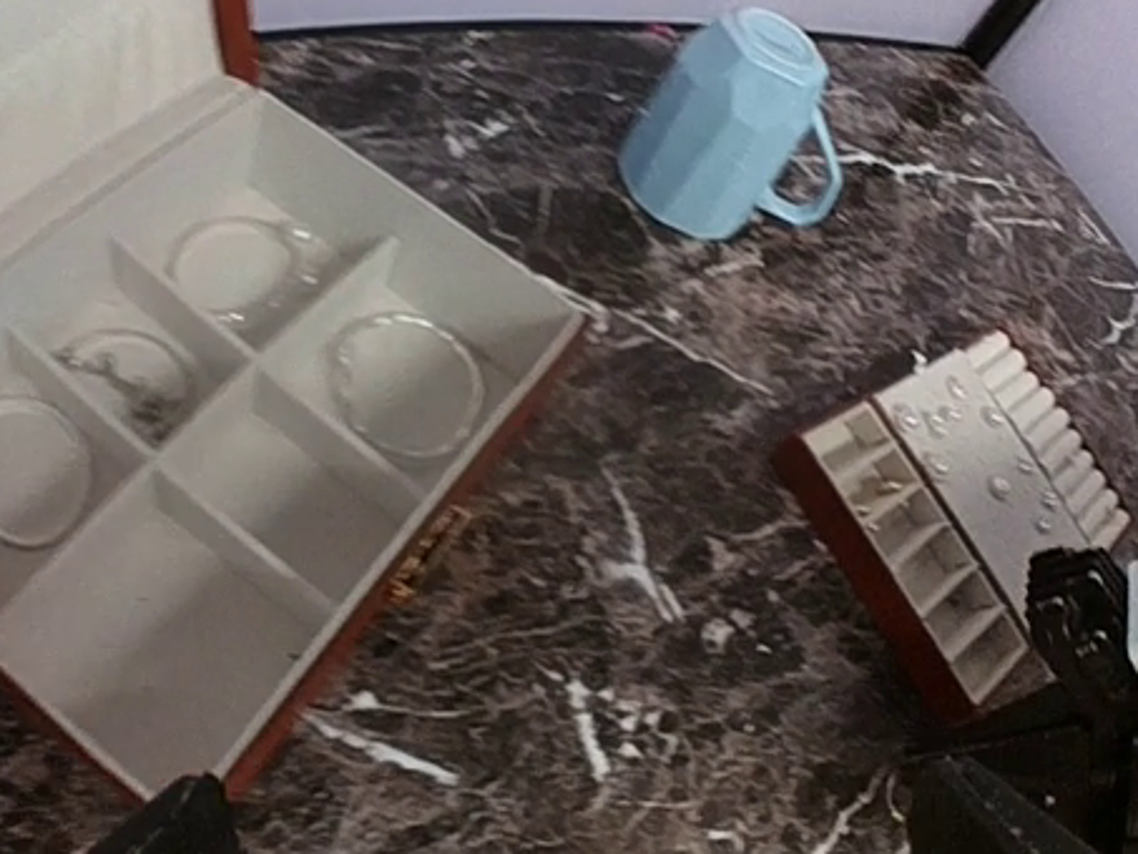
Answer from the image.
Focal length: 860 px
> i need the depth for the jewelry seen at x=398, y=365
about 34.7 cm
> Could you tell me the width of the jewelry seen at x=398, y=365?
about 6.2 cm
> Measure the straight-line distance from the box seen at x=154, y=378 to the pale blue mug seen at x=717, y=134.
about 28.1 cm
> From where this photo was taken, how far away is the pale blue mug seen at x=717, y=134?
about 41.0 cm
